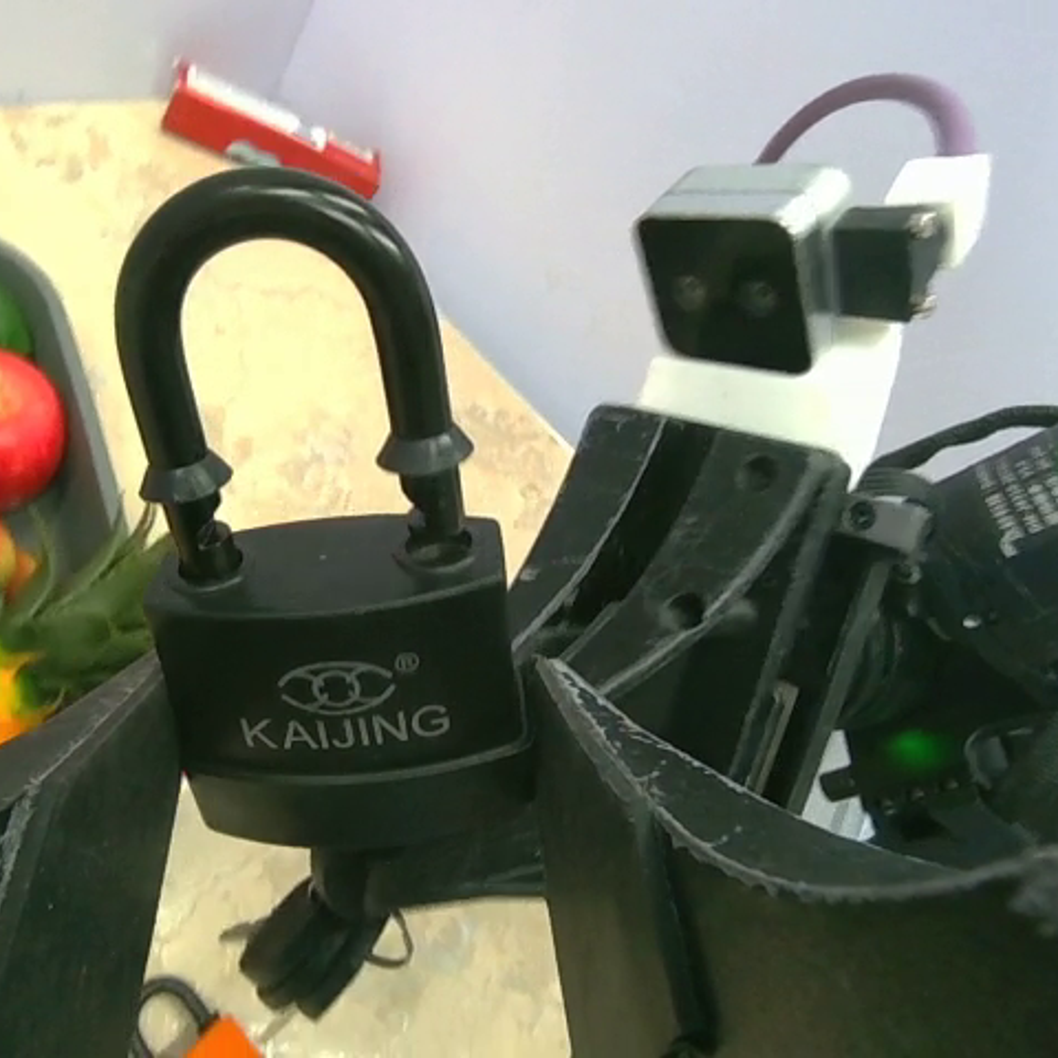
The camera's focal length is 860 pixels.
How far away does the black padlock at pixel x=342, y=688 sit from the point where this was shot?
5 in
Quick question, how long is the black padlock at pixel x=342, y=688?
4 in
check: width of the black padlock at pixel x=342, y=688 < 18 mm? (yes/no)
No
